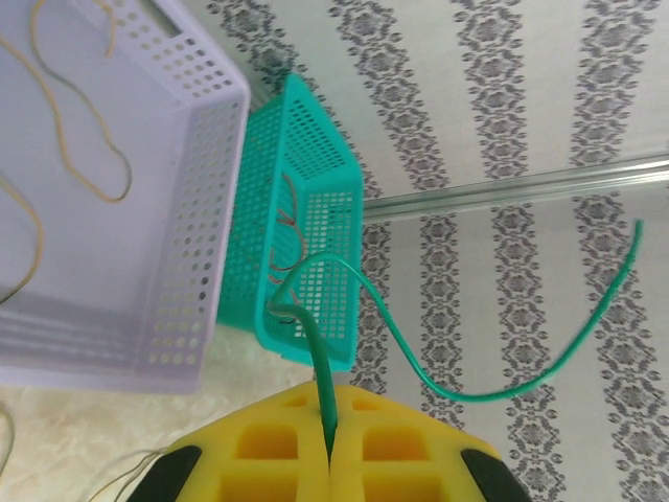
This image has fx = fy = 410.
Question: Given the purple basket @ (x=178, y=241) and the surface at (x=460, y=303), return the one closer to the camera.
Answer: purple basket @ (x=178, y=241)

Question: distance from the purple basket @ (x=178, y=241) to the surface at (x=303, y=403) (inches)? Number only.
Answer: 14.7

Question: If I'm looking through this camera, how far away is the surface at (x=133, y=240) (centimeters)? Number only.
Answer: 40.0

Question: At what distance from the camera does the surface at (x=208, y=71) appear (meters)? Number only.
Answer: 0.438

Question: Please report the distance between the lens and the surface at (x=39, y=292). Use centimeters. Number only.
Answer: 31.7

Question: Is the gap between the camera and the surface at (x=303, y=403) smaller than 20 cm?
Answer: Yes.

